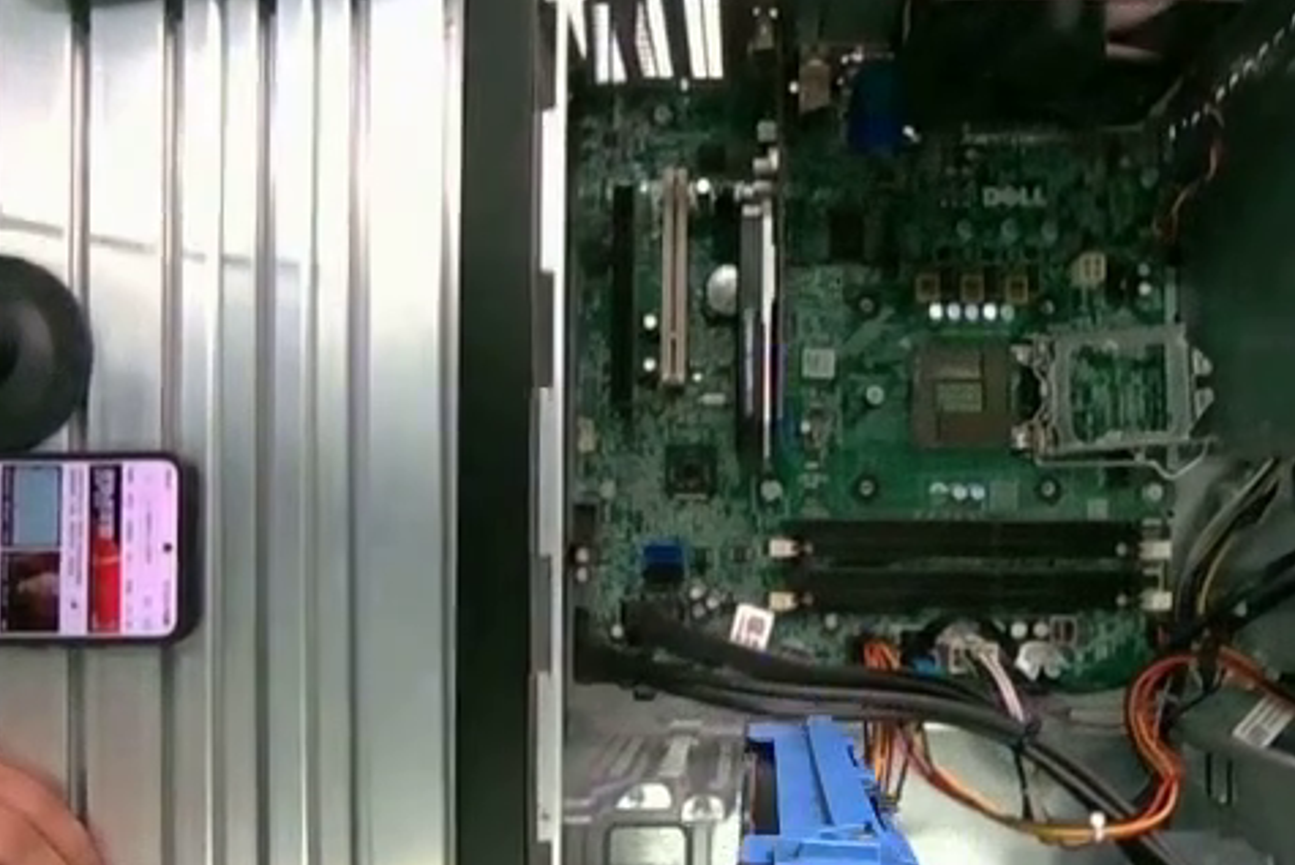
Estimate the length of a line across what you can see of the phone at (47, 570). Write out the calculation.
Real size ≈ 7.6 cm
Edges: (47, 454), (47, 639)
Size in the image = 639 - 454 = 185 px
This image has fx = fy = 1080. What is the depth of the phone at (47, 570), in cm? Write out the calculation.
Distance = focal length × real size / size in the image = 1080 × 7.6 / 185 = 44.4 cm
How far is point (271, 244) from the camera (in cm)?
45.6
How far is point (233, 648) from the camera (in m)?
0.45
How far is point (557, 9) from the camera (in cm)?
29.2
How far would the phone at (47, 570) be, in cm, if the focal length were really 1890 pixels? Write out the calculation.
Distance = focal length × real size / size in the image = 1890 × 7.6 / 185 = 77.6 cm
